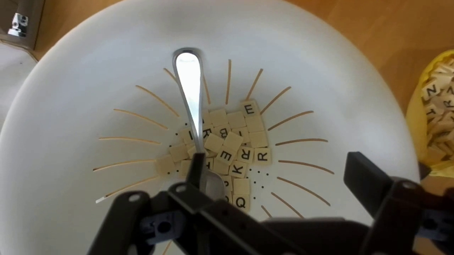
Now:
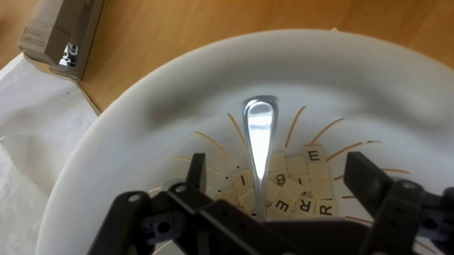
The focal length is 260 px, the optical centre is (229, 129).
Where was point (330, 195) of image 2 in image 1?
[265, 143]
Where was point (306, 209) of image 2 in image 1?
[246, 157]
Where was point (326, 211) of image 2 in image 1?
[263, 158]
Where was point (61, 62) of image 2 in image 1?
[10, 32]
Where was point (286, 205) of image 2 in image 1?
[229, 155]
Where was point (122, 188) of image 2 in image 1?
[71, 131]
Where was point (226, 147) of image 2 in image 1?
[171, 104]
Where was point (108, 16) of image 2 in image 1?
out of view
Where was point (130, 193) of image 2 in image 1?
on the gripper
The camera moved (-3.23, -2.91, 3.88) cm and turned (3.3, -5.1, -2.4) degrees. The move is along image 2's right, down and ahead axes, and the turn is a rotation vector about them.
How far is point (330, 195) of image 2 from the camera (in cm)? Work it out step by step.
Same point in image 1: (265, 143)
Lens distortion: small
With the camera's turn undone = (265, 143) rotated by (-3.3, 5.1, 2.4) degrees = (288, 160)
Shift in x = 288 − 330 = -42 px
Pixels from centre = 288 − 229 = 59 px
Depth = (focal length × move right − pixels from centre × move ahead) / shift = (260 × (-3.23) − 59 × 3.88) / (-42) = (-839.8 − 228.92) / (-42) = -1068.72 / (-42) = 25.4 cm
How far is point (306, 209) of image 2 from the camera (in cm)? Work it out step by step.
Same point in image 1: (246, 157)
Lens distortion: small
With the camera's turn undone = (246, 157) rotated by (-3.3, 5.1, 2.4) degrees = (268, 174)
Shift in x = 268 − 306 = -38 px
Pixels from centre = 268 − 229 = 39 px
Depth = (focal length × move right − pixels from centre × move ahead) / shift = (260 × (-3.23) − 39 × 3.88) / (-38) = (-839.8 − 151.32) / (-38) = -991.12 / (-38) = 26.1 cm
